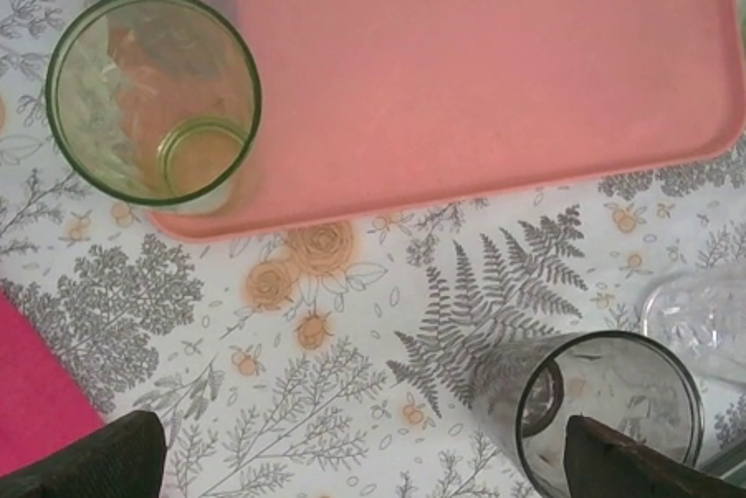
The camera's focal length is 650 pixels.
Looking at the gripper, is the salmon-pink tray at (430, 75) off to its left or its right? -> Right.
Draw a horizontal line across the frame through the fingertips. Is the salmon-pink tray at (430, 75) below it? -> No.
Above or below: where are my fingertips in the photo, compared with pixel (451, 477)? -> Above.
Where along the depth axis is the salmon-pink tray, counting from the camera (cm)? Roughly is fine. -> Roughly 40cm.
